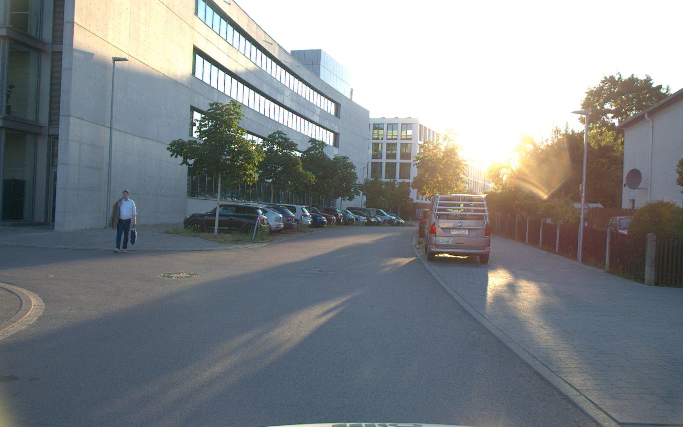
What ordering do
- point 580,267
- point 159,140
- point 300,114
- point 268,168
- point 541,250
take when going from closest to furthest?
point 580,267 → point 541,250 → point 159,140 → point 268,168 → point 300,114

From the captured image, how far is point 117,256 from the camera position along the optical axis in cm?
1640

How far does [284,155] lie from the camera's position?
33633mm

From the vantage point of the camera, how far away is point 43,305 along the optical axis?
8809 mm

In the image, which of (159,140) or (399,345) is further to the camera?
(159,140)

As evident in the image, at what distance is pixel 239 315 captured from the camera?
26.9ft

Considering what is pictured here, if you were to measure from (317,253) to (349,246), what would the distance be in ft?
12.3

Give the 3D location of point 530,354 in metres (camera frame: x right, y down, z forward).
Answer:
(2.01, 1.50, 6.29)

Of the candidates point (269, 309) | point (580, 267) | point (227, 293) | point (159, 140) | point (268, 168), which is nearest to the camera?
point (269, 309)

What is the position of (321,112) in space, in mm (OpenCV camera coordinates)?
(-2869, -10318, 64161)

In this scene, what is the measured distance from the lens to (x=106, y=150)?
25102 mm

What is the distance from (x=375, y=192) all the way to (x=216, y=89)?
30.5m

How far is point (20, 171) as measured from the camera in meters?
25.6

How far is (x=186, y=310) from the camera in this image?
851 centimetres

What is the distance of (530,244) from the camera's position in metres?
25.8

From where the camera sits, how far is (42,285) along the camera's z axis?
10726 millimetres

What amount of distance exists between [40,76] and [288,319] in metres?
22.4

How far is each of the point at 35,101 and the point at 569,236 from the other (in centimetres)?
2290

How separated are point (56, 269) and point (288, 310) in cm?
721

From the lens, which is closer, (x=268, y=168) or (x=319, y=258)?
(x=319, y=258)

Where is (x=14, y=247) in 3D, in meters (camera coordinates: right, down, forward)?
(-10.07, 1.07, 17.37)

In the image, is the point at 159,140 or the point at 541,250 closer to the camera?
the point at 541,250

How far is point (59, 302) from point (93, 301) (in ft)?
1.64
